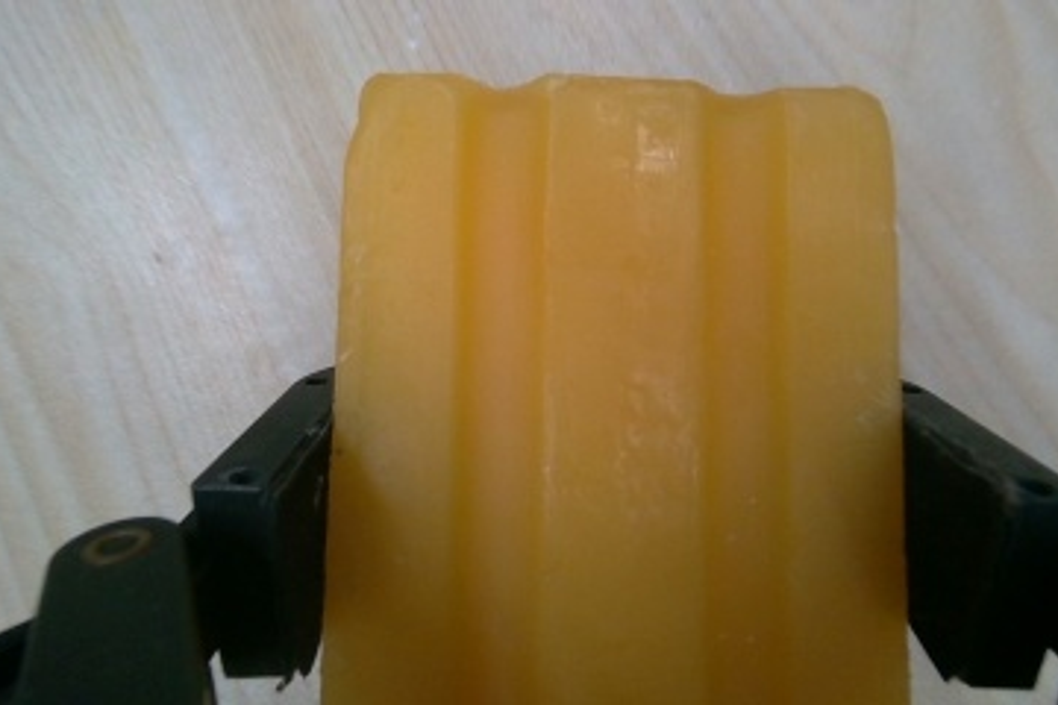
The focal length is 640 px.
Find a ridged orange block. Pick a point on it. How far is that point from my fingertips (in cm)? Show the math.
Where the fingertips would meet: at (587, 389), depth ≈ 11.2 cm
Ridged orange block: at (615, 398), depth ≈ 7.5 cm
Ahead = object depth - fingertip depth = 7.5 - 11.2 = -3.7 cm
Right of the fingertips ≈ 0.0 cm
Down from the fingertips ≈ -0.1 cm
Distance = sqrt(ahead^2 + right^2 + down^2) = sqrt((-3.7)^2 + 0.0^2 + (-0.1)^2) = 3.7 cm
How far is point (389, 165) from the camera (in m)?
0.078
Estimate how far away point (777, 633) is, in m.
0.075
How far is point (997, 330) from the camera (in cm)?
11.7
